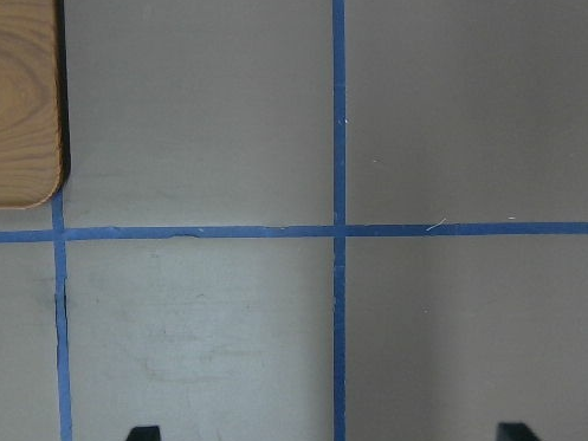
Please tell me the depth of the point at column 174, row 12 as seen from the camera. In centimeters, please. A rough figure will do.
~46 centimeters.
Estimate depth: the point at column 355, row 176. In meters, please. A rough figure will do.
~0.46 meters.
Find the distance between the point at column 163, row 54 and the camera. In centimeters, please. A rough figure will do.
~46 centimeters.
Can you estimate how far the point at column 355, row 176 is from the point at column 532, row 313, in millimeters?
~192 millimeters.
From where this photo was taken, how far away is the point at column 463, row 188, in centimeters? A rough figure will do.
~46 centimeters.
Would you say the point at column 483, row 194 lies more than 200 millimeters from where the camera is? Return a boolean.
True
